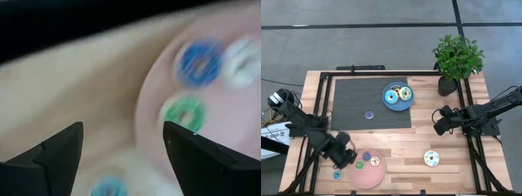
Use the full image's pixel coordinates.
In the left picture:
Prompt: The gripper must shift which way to line up with the round pink plate seen at (254, 135), left or right?
Response: Right

Prompt: gripper pushed 20 cm where it points... still short of the round pink plate seen at (254, 135)?
Response: No

Prompt: Based on the hand-eye camera, up or down to aim at the round pink plate seen at (254, 135)?
Response: Down

